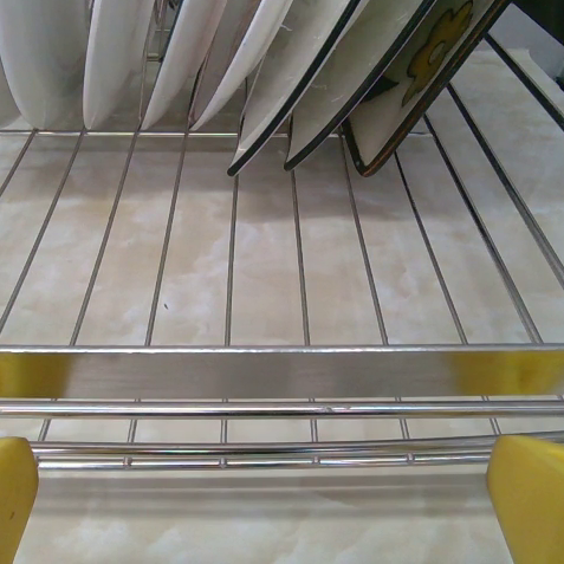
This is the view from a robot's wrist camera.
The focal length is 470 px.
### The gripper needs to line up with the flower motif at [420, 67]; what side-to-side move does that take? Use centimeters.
7.1 cm to the right.

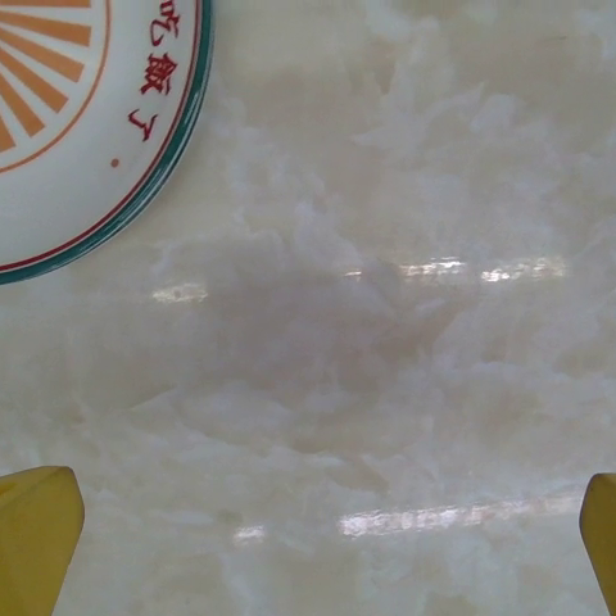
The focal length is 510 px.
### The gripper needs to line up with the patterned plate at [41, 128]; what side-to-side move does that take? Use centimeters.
11.3 cm to the left.

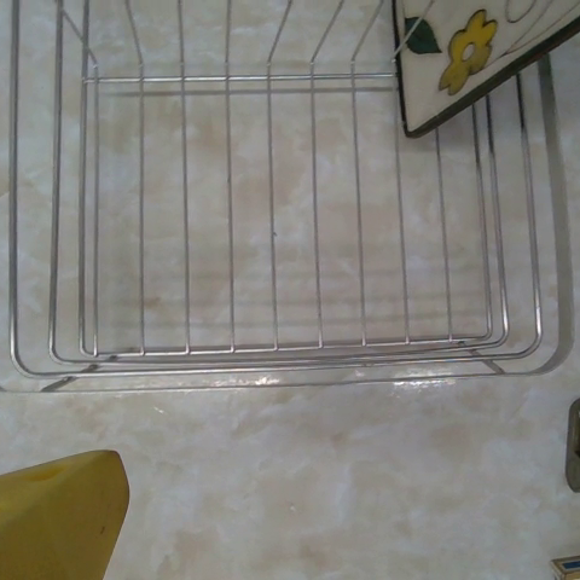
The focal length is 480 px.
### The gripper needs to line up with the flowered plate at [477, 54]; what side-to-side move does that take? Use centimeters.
7.1 cm to the right.

